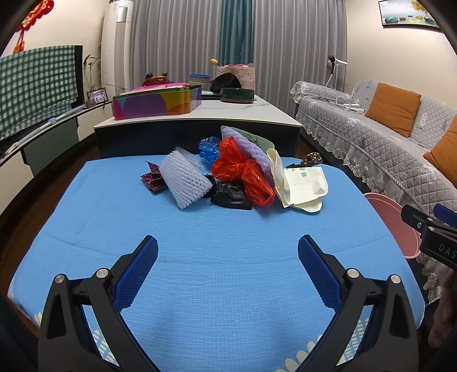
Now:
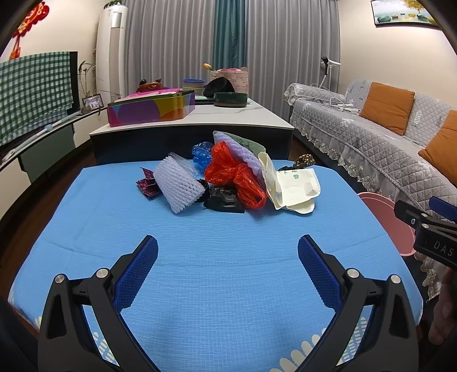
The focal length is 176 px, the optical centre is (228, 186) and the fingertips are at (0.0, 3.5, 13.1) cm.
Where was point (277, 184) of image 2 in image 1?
[285, 182]
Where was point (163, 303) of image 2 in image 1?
[167, 301]
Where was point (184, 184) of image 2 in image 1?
[190, 179]
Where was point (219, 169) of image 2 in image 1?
[226, 165]
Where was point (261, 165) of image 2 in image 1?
[270, 162]
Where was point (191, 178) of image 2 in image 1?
[198, 173]
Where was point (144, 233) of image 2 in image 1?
[148, 229]
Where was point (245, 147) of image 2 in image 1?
[254, 143]
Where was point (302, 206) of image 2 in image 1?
[310, 204]
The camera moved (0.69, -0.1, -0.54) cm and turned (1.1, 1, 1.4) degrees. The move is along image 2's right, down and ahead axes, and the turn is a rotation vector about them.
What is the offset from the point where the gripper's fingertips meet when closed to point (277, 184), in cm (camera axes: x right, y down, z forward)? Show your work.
Same point in image 1: (285, 182)
Lens distortion: small
With the camera's turn undone = (285, 182) rotated by (-1.1, -1, -1.4) degrees = (282, 184)
Disparity in x = 282 - 277 = 5 px, too small to triangulate
Depth ≈ 27.8 cm
Right of the camera = (x - centre x) * depth / focal length = (277 - 228) * 27.8 / 176 = 7.7 cm
Down from the camera = (y - centre y) * depth / focal length = (184 - 186) * 27.8 / 176 = -0.3 cm
Offset = (right, down, depth) - fingertips = (7.7, -0.3, 27.8) - (0.0, 3.5, 13.1) = (7.7, -3.8, 14.7) cm
If I closed now, would that point be between the fingertips? no
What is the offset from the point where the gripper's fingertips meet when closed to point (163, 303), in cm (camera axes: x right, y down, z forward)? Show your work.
Same point in image 1: (167, 301)
Lens distortion: too large to triangulate
Depth ≈ 15.5 cm
Right of the camera ≈ -7.3 cm
Down from the camera ≈ 13.0 cm
Offset = (right, down, depth) - fingertips = (-7.3, 13.0, 15.5) - (0.0, 3.5, 13.1) = (-7.3, 9.5, 2.4) cm
If I closed now, would that point be between the fingertips? no
